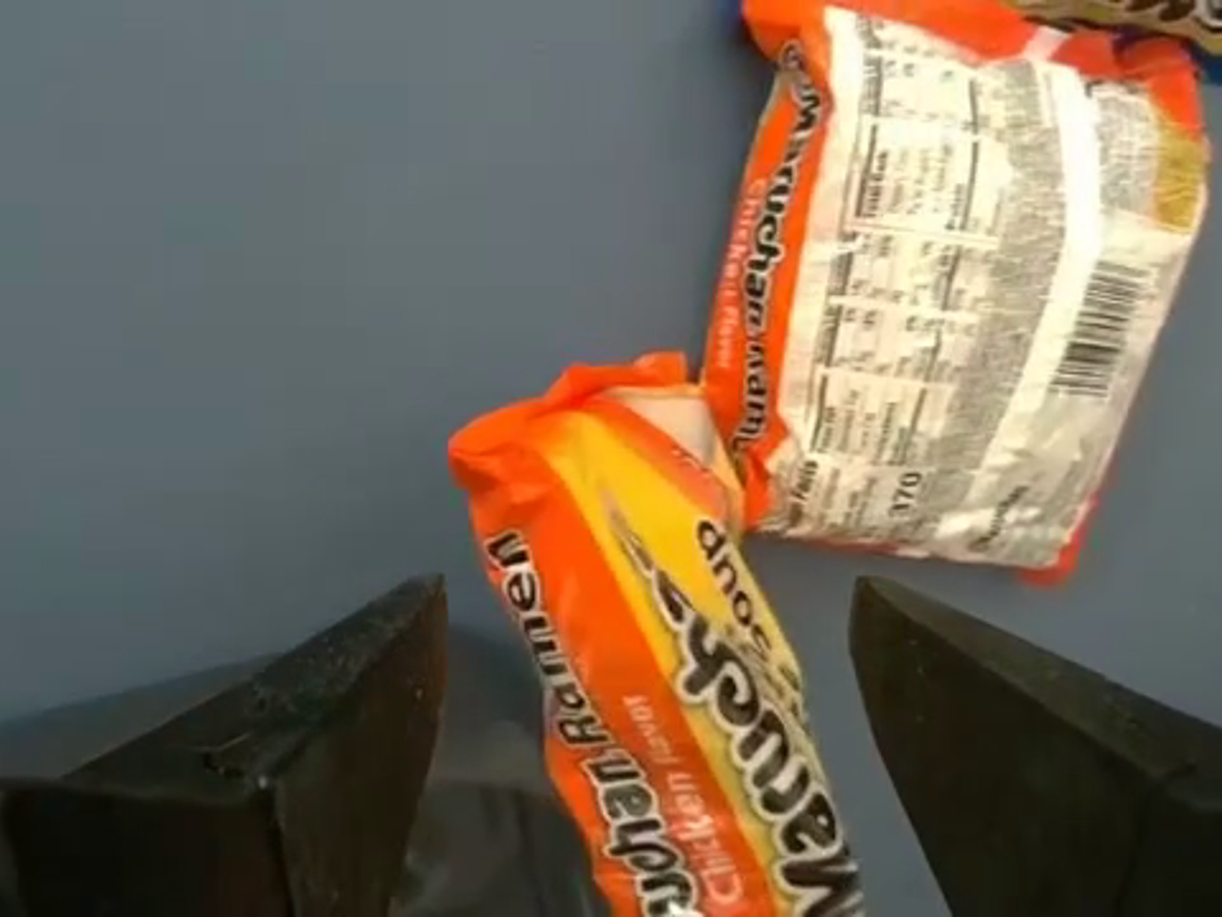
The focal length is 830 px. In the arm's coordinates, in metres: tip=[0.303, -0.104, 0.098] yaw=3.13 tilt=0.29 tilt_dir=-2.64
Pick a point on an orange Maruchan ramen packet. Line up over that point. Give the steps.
Orange Maruchan ramen packet: pixel (596, 475)
Spot straight below the gripper: (637, 592)
Error right in the image ≈ -0.004 m
Error up in the image ≈ 0.016 m
Image right, in the arm's axes = (cos(yaw), sin(yaw)) = (cos(3.13), sin(3.13)) = (-1.000, 0.012)
Image up, in the arm's axes = (-sin(yaw), cos(yaw)) = (-0.012, -1.000)
Move = error right × image right + error up × image up = -0.004 × (-1.000, 0.012) + 0.016 × (-0.012, -1.000) = (0.004, -0.016) m
New position = tip + move = (0.303, -0.104) + (0.004, -0.016) = (0.307, -0.120) m
Distance to move = √(0.004² + (-0.016)²) = 0.016 m
Lined up before moving (within 0.02 m)? 0.016 < 0.02, so yes
